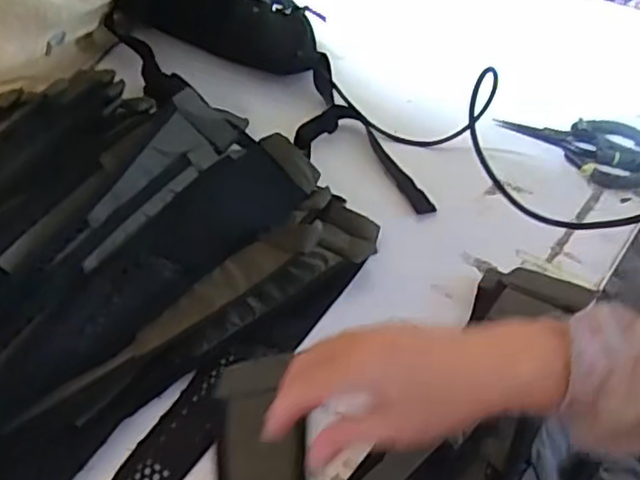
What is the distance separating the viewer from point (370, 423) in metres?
0.368

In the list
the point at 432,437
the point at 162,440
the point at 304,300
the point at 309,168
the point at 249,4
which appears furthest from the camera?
the point at 249,4

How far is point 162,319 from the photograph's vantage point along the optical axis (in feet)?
1.811

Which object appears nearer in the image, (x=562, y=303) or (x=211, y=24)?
(x=562, y=303)

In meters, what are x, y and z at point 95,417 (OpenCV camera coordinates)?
(-0.170, 0.135, 0.506)

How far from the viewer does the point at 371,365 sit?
373 mm

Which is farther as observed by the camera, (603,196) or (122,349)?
(603,196)

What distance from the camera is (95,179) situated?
588 millimetres

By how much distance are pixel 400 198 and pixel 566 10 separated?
0.564 metres

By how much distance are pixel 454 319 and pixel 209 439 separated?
0.788ft

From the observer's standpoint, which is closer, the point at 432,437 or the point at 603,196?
the point at 432,437

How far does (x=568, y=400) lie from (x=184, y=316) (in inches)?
12.56

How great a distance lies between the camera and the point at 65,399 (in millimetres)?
505

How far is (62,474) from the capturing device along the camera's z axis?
1.598 ft

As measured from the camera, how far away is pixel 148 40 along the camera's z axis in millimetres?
871

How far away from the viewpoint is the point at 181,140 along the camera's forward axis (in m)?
0.618

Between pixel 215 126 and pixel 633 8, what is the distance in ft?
2.193

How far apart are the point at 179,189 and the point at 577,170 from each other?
1.391 feet

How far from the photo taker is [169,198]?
60.2 centimetres

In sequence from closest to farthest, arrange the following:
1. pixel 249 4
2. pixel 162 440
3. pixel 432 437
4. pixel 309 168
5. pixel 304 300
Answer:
pixel 432 437 → pixel 162 440 → pixel 304 300 → pixel 309 168 → pixel 249 4

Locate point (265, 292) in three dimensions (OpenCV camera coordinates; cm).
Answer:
(-4.8, 4.7, 57.5)

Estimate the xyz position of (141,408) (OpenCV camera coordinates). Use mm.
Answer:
(-139, 132, 519)

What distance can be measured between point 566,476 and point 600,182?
1.076 feet
